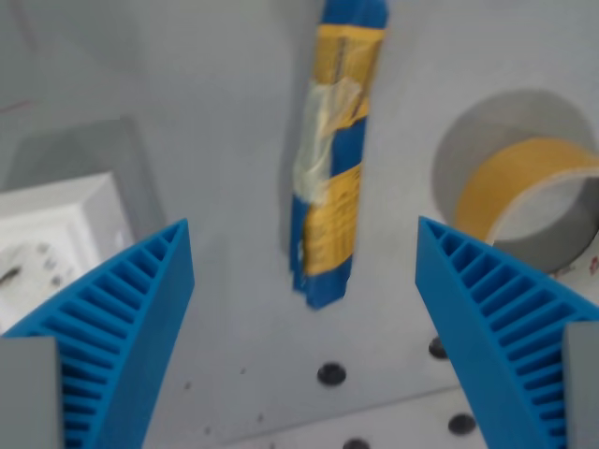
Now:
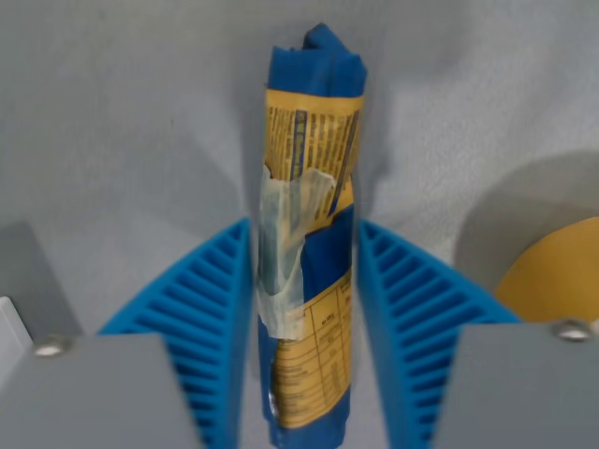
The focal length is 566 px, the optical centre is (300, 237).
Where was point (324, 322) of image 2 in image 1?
[341, 196]
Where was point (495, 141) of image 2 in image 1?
[468, 79]
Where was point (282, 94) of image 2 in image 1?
[331, 26]
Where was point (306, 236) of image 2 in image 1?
[335, 130]
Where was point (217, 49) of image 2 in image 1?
out of view
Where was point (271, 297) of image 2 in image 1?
[307, 172]
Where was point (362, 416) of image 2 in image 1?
[356, 287]
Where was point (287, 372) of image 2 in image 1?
[313, 230]
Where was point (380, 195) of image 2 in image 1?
[385, 113]
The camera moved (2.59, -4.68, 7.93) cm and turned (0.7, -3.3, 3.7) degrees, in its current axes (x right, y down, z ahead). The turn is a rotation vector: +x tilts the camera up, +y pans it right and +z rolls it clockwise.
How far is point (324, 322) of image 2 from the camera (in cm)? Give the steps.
Match in image 1: (341, 196)
Lens distortion: small
Without the rotation = (341, 196) rotated by (-0.7, 3.3, -3.7) degrees = (371, 199)
Shift in y = 199 - 322 = -123 px
Pixels from centre = 199 - 237 = -38 px
Depth = (focal length * move down - pixels from centre * move ahead) / shift = (566 * (-4.68) - (-38) * 7.93) / (-123) = (-2648.88 - (-301.34)) / (-123) = -2347.54 / (-123) = 19.1 cm
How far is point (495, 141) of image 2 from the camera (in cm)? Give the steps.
Match in image 1: (468, 79)
Lens distortion: small
Without the rotation = (468, 79) rotated by (-0.7, 3.3, -3.7) degrees = (493, 72)
Shift in y = 72 - 141 = -69 px
Pixels from centre = 72 - 237 = -165 px
Depth = (focal length * move down - pixels from centre * move ahead) / shift = (566 * (-4.68) - (-165) * 7.93) / (-69) = (-2648.88 - (-1308.45)) / (-69) = -1340.43 / (-69) = 19.4 cm
